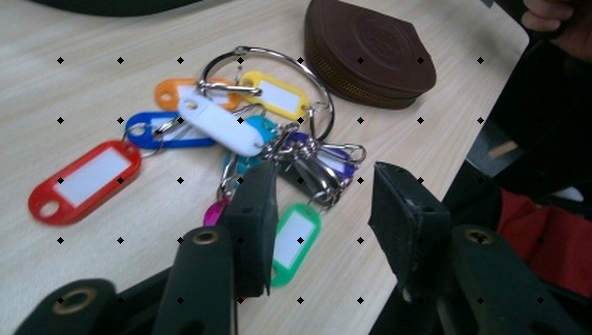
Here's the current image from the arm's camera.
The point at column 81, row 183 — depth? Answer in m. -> around 0.137 meters
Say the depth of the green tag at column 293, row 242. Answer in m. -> around 0.162 meters
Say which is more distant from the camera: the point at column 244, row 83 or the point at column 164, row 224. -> the point at column 244, row 83
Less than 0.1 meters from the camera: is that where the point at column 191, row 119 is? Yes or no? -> no
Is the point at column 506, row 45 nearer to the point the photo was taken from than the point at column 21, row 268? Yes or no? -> no
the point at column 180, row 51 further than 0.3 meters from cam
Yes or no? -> no
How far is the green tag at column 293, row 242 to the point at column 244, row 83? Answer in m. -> around 0.105 meters
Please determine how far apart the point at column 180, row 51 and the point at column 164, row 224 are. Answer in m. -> around 0.109 meters
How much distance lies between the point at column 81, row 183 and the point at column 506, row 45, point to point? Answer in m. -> around 0.477 meters
